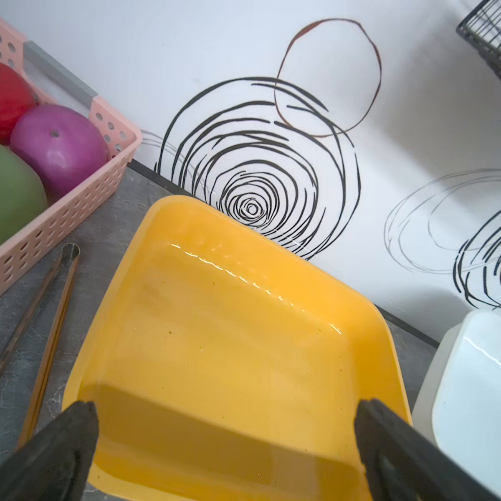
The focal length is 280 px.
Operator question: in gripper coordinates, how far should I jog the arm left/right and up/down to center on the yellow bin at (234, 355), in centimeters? right: 1.2; down: 15.7
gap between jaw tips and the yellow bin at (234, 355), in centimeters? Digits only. 23.6
